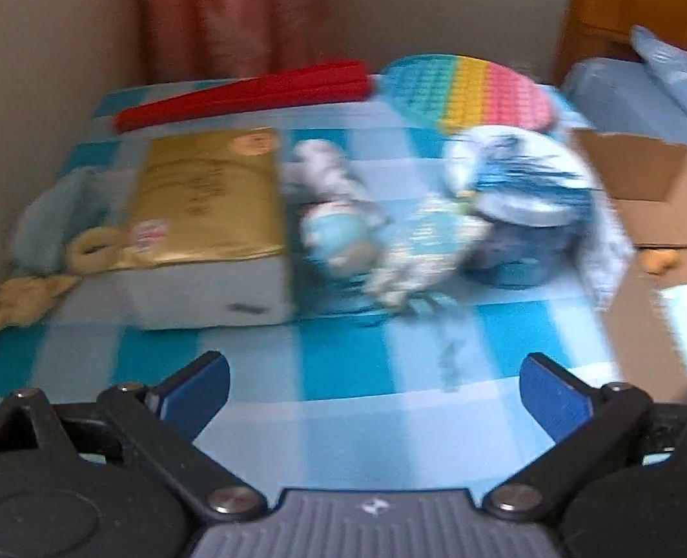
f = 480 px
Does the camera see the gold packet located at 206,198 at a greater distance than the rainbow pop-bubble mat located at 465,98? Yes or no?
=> No.
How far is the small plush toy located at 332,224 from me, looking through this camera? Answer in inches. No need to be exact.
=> The depth is 11 in.
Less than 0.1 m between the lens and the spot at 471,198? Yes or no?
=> No.
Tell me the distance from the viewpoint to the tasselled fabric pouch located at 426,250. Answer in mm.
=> About 277 mm.
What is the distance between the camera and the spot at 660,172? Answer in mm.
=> Close to 355 mm.
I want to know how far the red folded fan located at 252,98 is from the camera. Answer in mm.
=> The red folded fan located at 252,98 sits about 468 mm away.
